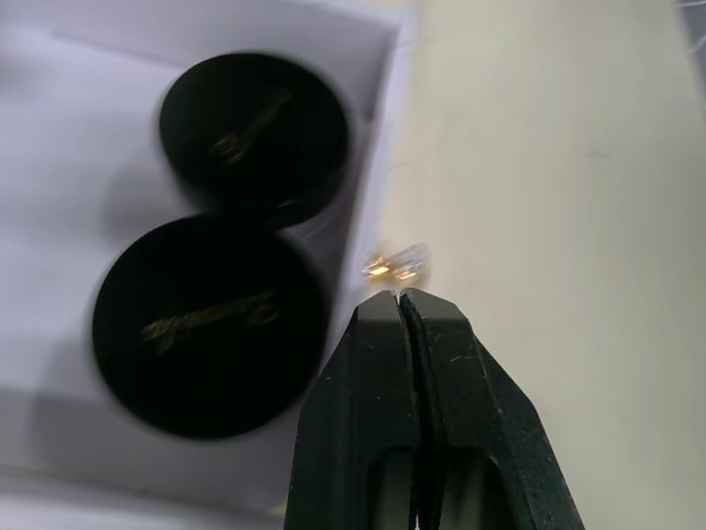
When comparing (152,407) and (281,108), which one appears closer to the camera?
(152,407)

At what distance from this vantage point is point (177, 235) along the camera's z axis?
10.1cm

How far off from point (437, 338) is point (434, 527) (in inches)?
1.02

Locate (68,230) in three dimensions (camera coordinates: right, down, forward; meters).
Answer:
(-0.089, -0.011, 0.146)

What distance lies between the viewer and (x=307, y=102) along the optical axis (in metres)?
0.12

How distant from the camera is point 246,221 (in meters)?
0.10

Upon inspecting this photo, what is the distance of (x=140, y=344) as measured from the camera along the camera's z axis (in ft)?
0.30

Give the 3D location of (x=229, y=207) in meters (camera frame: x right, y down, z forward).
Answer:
(-0.028, -0.013, 0.108)

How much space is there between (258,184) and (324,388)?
6.1cm

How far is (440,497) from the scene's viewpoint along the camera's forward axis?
0.06 metres

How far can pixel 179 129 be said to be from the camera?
11.3 cm

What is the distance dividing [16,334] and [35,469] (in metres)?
0.04

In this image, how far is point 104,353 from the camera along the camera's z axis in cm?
9.0

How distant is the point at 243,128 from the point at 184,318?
0.163 ft

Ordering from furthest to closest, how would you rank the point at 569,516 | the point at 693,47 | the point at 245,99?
the point at 693,47 > the point at 245,99 > the point at 569,516

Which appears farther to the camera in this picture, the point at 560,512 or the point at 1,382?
the point at 1,382

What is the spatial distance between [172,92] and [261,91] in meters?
0.02

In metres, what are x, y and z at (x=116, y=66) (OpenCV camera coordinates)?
(-0.083, -0.070, 0.164)

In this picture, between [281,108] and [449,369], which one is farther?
[281,108]

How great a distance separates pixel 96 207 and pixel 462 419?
5.39 inches

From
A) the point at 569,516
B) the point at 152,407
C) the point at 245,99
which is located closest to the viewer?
the point at 569,516

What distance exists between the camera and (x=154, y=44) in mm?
158

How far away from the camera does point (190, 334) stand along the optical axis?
0.303 ft
